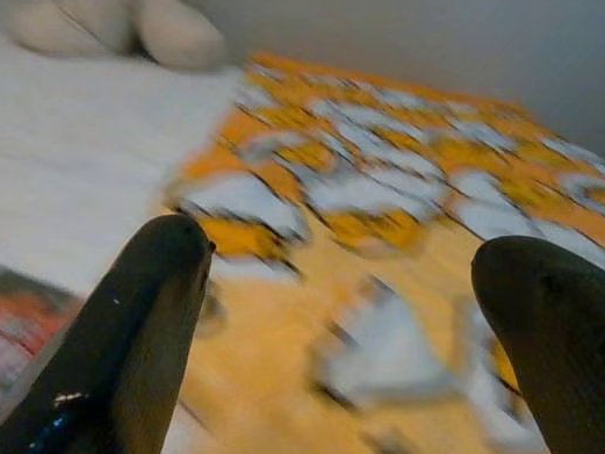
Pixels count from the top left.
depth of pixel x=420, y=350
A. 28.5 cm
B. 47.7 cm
A. 28.5 cm
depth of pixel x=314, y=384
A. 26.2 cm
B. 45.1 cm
A. 26.2 cm
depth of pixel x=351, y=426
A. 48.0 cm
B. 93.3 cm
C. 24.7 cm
C. 24.7 cm
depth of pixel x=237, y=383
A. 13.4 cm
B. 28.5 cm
B. 28.5 cm
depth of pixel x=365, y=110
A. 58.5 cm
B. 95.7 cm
B. 95.7 cm
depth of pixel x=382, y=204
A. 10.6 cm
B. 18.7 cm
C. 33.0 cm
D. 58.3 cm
D. 58.3 cm
